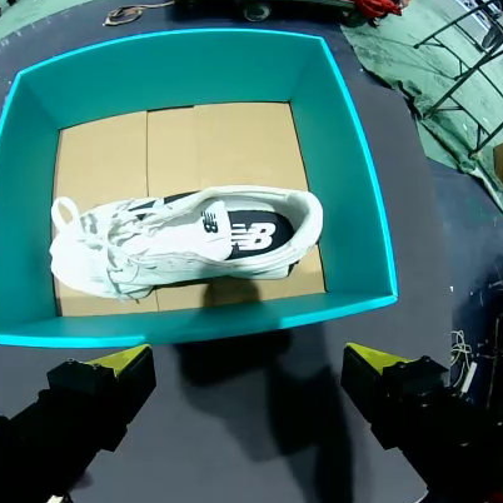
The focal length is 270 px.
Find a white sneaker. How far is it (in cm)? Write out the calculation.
Location: (121, 248)
Edge pixels: (183, 195), (189, 280)
Apparent size = √((189 - 183)² + (280 - 195)²) = 85 px
Real size ≈ 7.4 cm
Distance from the camera = focal length · real size / apparent size = 270 · 7.4 / 85 = 23.5 cm
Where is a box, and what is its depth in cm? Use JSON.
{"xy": [213, 71], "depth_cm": 27.0}
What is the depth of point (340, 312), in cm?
19.2
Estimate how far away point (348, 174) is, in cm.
24.8
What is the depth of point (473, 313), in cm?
132.7
